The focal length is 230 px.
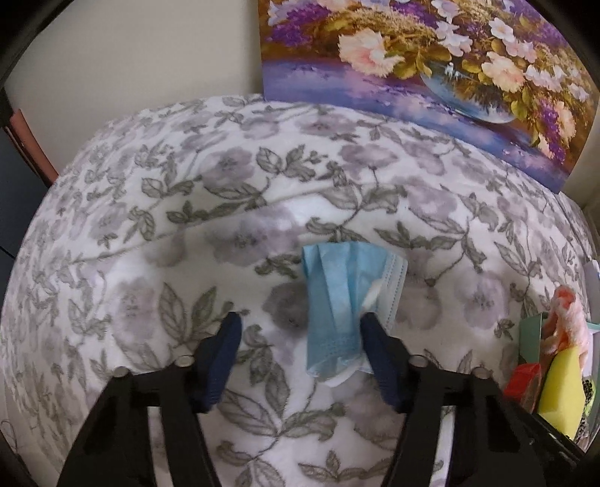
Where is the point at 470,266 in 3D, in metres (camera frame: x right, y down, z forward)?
(0.159, 0.009, 0.170)

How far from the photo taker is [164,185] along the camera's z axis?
0.229 meters

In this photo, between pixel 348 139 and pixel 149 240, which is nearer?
pixel 149 240

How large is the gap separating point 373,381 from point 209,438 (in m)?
0.128

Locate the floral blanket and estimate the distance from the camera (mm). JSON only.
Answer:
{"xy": [225, 187], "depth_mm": 219}

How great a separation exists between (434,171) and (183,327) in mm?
301

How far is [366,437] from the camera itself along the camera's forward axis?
11.9cm

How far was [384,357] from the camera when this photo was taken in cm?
8.0

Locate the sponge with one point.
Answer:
(558, 386)

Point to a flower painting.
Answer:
(431, 75)

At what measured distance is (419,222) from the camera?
7.55 inches

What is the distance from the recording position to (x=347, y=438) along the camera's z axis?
4.73 inches

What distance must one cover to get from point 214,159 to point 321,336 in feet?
0.758

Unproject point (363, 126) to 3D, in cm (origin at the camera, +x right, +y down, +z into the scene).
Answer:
(8.5, -17.4, 26.1)

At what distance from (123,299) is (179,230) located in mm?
88

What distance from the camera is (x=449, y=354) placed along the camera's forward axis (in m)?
0.141

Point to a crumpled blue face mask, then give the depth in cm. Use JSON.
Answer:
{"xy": [347, 303], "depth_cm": 11.9}

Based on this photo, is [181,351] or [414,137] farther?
[414,137]

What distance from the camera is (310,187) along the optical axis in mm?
212

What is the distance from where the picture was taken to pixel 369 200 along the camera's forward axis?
0.192 meters

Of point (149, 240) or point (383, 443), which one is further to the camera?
point (149, 240)
